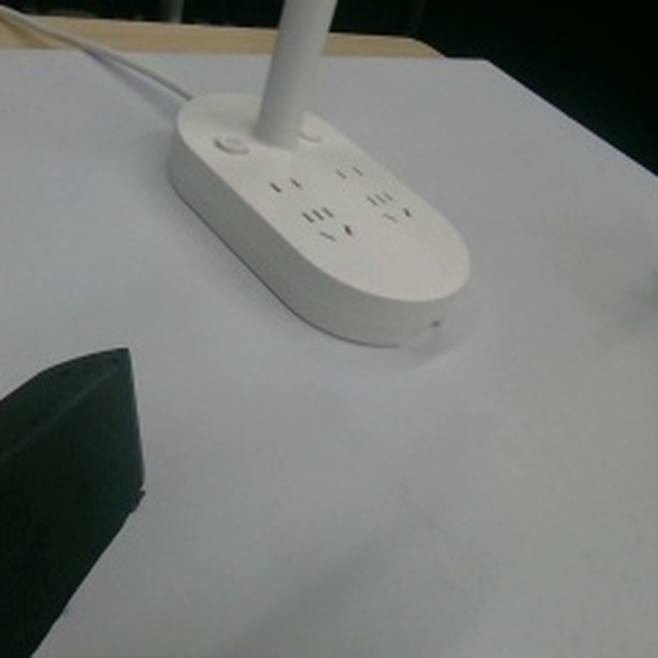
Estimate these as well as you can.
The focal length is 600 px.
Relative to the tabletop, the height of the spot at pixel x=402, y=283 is 31 mm.
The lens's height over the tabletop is 179 mm.
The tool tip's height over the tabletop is 105 mm.
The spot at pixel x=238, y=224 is 17 mm above the tabletop.
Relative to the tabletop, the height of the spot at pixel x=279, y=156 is 30 mm.
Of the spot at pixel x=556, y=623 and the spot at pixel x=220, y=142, the spot at pixel x=556, y=623 is lower.
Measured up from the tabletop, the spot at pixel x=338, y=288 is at 27 mm.
